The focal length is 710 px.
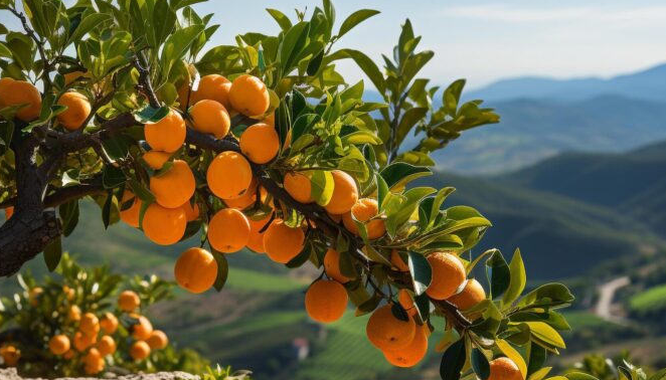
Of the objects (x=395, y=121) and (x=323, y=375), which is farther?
(x=323, y=375)

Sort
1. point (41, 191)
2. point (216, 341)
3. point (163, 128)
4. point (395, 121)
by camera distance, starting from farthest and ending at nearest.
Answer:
1. point (216, 341)
2. point (395, 121)
3. point (41, 191)
4. point (163, 128)

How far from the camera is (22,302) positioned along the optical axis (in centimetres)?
431

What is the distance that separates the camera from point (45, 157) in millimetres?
2063

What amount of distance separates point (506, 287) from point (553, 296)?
126 millimetres

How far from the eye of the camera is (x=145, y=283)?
185 inches

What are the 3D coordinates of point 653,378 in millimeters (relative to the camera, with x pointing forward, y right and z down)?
(2117, 927, 547)

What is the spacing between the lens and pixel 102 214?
7.50ft

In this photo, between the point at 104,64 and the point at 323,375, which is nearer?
the point at 104,64

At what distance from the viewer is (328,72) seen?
2.37 metres

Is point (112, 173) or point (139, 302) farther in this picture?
point (139, 302)

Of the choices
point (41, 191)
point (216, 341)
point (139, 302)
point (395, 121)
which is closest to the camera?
point (41, 191)

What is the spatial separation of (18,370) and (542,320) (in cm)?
337

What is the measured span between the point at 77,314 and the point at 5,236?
2.34 meters

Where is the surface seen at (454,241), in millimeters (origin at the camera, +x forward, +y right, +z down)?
(1736, 291, 125)

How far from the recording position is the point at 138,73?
80.5 inches

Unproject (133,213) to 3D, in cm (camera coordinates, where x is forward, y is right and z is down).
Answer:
(209, -59, 7)

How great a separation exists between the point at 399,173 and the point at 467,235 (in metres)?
0.25

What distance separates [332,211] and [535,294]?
60 cm

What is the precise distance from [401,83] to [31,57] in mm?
1388

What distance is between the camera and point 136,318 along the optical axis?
4.42m

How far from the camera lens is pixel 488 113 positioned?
9.46ft

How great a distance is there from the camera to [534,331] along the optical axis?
1898 mm
